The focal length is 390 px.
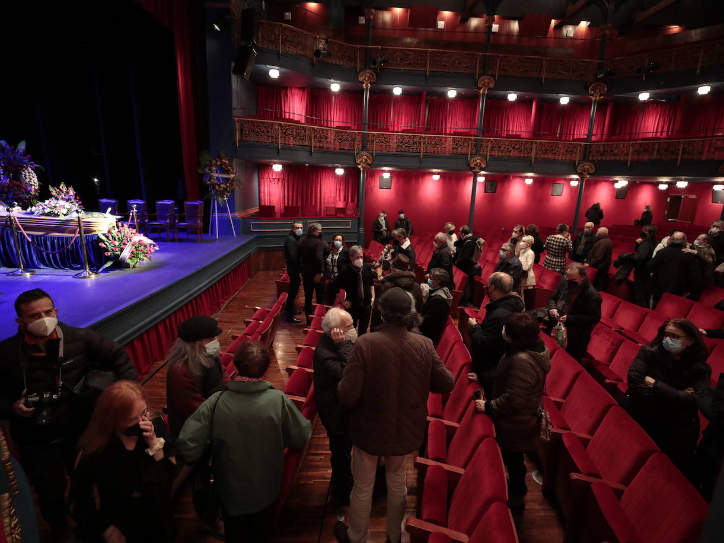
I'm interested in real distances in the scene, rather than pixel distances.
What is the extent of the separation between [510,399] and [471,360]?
2.64ft

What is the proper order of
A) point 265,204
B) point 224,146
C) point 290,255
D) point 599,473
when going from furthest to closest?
point 265,204
point 224,146
point 290,255
point 599,473

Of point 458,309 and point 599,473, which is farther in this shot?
point 458,309

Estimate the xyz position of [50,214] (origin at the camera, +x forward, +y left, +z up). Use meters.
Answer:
(5.50, 4.51, 0.82)

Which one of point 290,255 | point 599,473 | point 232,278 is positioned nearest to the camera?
point 599,473

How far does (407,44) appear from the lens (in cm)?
1376

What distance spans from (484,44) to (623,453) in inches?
610

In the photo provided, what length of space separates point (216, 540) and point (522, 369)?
6.73 ft

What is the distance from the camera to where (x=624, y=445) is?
228cm

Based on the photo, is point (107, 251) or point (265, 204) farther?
point (265, 204)

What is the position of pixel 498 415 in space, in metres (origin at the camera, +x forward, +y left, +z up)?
(2.27, -0.80, -0.84)

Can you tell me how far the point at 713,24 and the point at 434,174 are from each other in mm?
10236

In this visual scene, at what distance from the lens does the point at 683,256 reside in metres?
5.09

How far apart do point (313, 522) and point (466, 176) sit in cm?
1281

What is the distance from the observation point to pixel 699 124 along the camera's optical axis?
13.1 meters

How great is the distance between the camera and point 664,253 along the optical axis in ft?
17.1

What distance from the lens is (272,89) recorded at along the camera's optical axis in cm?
1288

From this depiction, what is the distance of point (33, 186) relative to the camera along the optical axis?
19.0ft

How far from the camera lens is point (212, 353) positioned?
85.9 inches

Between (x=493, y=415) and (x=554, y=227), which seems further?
(x=554, y=227)

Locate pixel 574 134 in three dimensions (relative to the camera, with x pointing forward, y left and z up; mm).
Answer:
(14687, -7995, 5141)

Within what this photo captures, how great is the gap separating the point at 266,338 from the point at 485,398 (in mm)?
2043

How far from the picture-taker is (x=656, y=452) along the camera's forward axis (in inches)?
81.7
